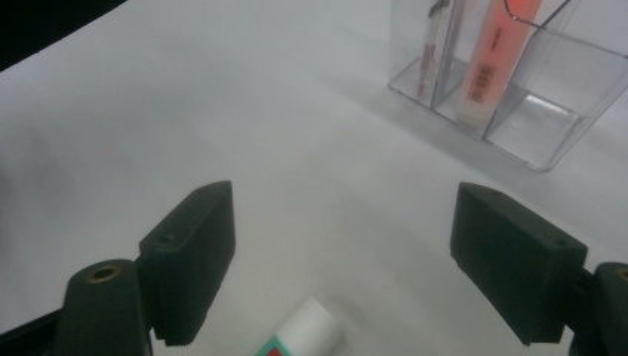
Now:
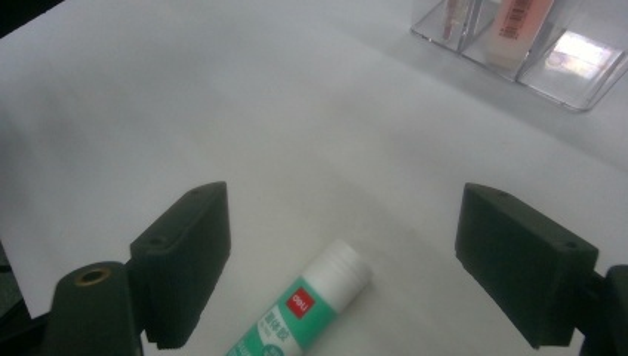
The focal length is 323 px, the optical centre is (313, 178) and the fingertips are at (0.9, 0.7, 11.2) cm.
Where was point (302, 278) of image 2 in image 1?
[276, 337]
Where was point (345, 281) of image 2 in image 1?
[318, 342]
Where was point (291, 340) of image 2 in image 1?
out of view
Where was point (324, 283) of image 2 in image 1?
[298, 343]
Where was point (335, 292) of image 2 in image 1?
[308, 353]
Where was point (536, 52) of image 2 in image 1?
[502, 112]
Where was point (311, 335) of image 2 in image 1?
out of view
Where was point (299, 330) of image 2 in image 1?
out of view
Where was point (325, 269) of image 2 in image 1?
[298, 329]
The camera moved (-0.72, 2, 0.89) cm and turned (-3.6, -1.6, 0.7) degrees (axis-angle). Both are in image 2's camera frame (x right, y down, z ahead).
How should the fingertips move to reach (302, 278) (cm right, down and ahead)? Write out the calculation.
In image 1: (276, 337)
Lens distortion: small
Without the rotation = (276, 337) rotated by (3.6, 1.6, -0.7) degrees = (288, 312)
Parallax in y = 312 - 278 = 34 px
Pixels from centre = 312 - 178 = 134 px
Depth = (focal length · move down - pixels from centre · move ahead) / parallax = (323 · 2 - 134 · 0.89) / 34 = (646 - 119.26) / 34 = 526.74 / 34 = 15.5 cm
Right of the camera = (x - centre x) · depth / focal length = (302 - 313) · 15.5 / 323 = -0.5 cm
Down from the camera = (y - centre y) · depth / focal length = (278 - 178) · 15.5 / 323 = 4.8 cm
From the fingertips = (right, down, depth) - fingertips = (-0.5, 4.8, 15.5) - (0.9, 0.7, 11.2) = (-1.4, 4.1, 4.3) cm
Between the fingers? no
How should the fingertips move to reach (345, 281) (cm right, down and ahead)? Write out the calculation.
In image 1: (318, 342)
Lens distortion: small
Without the rotation = (318, 342) rotated by (3.6, 1.6, -0.7) degrees = (329, 317)
Parallax in y = 317 - 281 = 36 px
Pixels from centre = 317 - 178 = 139 px
Depth = (focal length · move down - pixels from centre · move ahead) / parallax = (323 · 2 - 139 · 0.89) / 36 = (646 - 123.71) / 36 = 522.29 / 36 = 14.5 cm
Right of the camera = (x - centre x) · depth / focal length = (345 - 313) · 14.5 / 323 = 1.4 cm
Down from the camera = (y - centre y) · depth / focal length = (281 - 178) · 14.5 / 323 = 4.6 cm
From the fingertips = (right, down, depth) - fingertips = (1.4, 4.6, 14.5) - (0.9, 0.7, 11.2) = (0.5, 3.9, 3.3) cm
Between the fingers? no
